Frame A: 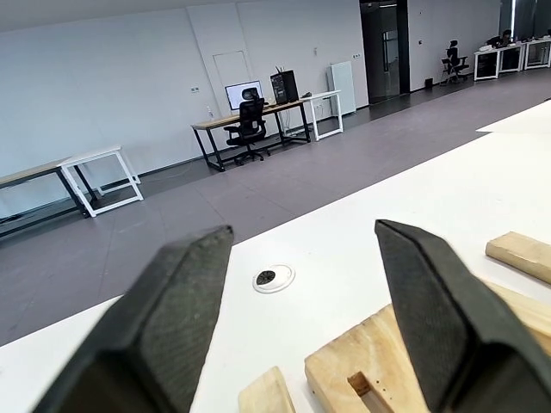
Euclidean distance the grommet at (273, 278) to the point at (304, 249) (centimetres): 7.8
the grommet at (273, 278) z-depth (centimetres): 37.4
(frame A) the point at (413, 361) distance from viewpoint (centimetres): 7.4
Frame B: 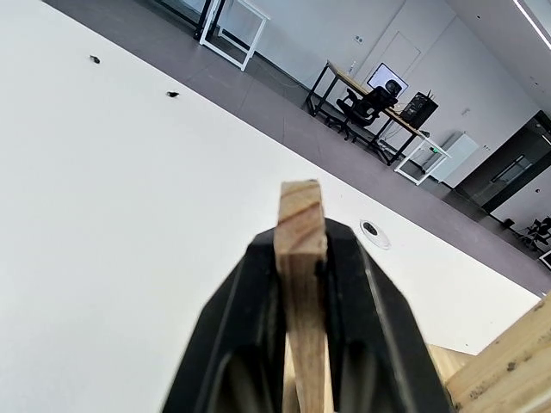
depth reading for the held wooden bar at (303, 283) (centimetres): 6.8
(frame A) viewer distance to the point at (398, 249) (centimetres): 7.9
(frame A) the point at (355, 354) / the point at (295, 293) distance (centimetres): 13.7
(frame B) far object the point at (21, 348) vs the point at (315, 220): point at (21, 348)
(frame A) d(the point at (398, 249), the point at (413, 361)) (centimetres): 3.2
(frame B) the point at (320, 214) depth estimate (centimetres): 7.4
